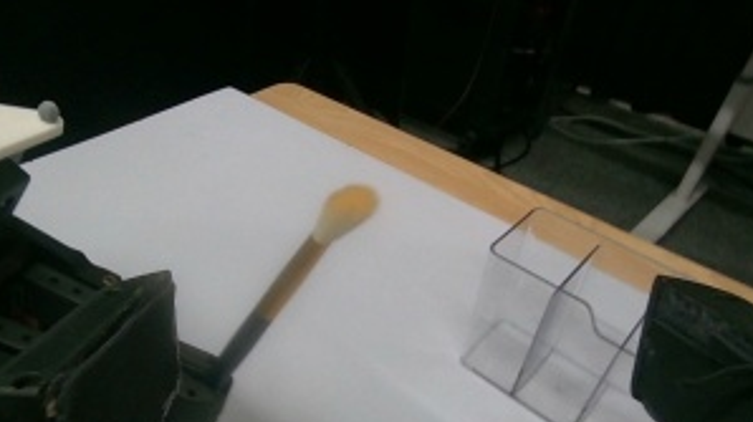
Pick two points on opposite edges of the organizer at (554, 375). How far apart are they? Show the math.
Physical size ≈ 11.1 cm
Edge pixels: (541, 412), (628, 250)
Size in pixels = sqrt((628 - 541)^2 + (412 - 250)^2) = 184 px
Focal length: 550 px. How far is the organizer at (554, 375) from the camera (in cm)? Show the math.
Distance = focal length * physical size / size in pixels = 550 * 11.1 / 184 = 33.2 cm
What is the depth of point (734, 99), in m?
1.387
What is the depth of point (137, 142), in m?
0.569
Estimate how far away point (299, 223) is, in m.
0.482
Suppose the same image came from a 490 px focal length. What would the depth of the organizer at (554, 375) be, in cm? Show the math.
Distance = focal length * physical size / size in pixels = 490 * 11.1 / 184 = 29.6 cm
